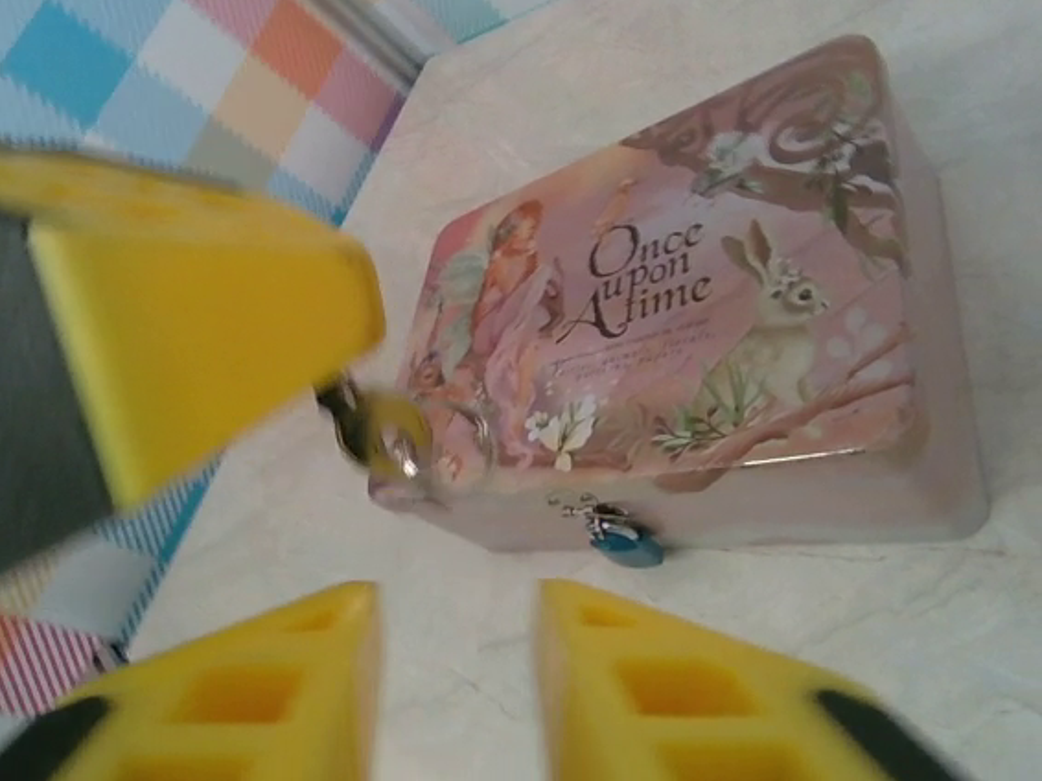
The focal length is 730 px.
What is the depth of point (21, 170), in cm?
10.0
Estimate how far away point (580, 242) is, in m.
0.34
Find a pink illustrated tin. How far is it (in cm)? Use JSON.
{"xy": [696, 332], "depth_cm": 26.5}
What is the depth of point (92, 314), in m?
0.08
